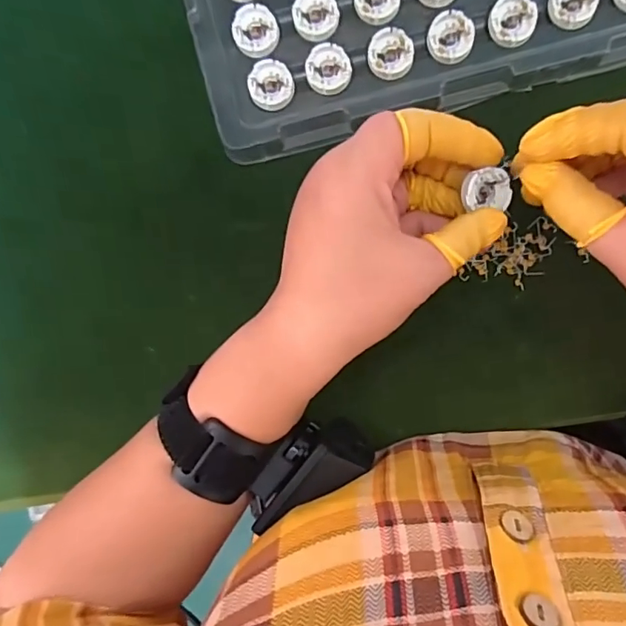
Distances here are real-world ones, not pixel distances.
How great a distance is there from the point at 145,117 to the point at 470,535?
0.973ft

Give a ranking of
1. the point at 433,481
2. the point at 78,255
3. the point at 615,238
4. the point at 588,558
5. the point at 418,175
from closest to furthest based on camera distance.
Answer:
the point at 588,558
the point at 615,238
the point at 433,481
the point at 418,175
the point at 78,255

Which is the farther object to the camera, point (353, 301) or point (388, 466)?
point (388, 466)

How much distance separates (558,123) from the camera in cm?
19.2

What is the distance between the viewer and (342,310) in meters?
0.20

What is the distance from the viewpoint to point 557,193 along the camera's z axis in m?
0.20

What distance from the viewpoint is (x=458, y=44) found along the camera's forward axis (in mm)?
262

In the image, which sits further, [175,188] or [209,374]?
[175,188]

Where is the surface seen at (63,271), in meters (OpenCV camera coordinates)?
(-0.141, -0.023, 0.309)

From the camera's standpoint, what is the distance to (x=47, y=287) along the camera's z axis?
1.007 feet

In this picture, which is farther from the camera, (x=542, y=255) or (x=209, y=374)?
(x=542, y=255)

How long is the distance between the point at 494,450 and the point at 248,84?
225 millimetres

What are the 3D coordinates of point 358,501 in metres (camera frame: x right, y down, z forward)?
(0.020, 0.079, 0.207)

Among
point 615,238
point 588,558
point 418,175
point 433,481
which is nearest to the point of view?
point 588,558

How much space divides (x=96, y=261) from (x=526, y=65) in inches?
10.16

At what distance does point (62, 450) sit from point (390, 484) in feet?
0.65

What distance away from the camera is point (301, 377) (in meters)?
0.20

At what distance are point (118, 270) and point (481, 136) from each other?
22.0cm

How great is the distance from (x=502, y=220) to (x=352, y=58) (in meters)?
0.12

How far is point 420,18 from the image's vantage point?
0.27m

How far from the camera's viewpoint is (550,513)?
19.0 centimetres

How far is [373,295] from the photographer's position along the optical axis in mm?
207

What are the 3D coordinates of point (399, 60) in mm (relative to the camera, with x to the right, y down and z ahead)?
(45, -128, 265)
